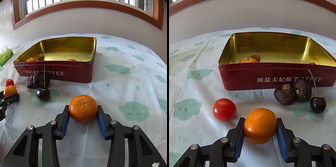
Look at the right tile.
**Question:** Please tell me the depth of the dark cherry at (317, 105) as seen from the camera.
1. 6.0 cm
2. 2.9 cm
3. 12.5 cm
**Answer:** 3

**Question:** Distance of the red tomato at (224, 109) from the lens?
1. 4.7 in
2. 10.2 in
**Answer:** 1

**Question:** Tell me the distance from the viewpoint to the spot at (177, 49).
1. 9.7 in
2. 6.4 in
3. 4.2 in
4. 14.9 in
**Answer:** 4

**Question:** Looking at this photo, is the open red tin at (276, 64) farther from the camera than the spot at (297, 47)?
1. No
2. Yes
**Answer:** 1

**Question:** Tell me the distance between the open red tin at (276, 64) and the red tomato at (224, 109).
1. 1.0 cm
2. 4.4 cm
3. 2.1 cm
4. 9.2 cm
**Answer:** 4

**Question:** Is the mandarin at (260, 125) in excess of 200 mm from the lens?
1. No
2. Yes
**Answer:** 1

